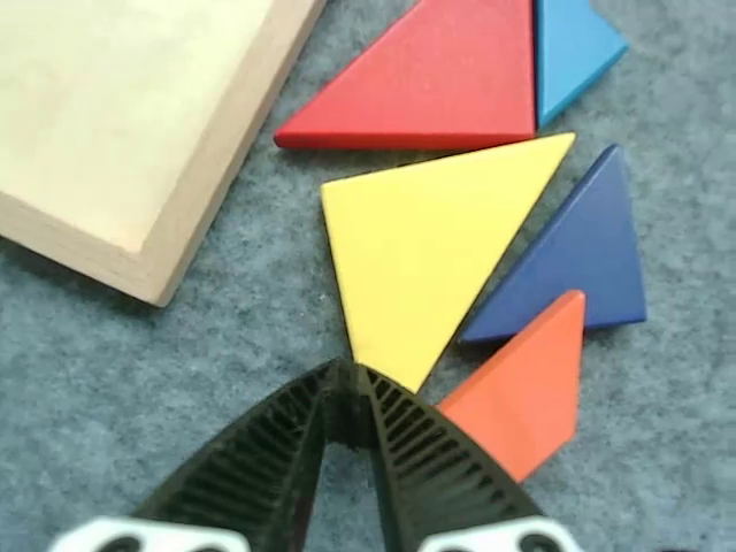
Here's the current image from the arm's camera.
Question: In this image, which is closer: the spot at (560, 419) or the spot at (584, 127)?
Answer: The spot at (560, 419) is the nearer one.

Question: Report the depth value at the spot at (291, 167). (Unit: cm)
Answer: Roughly 14.0 centimeters from the viewpoint.

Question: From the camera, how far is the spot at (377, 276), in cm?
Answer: Estimated at 13.0 centimeters.

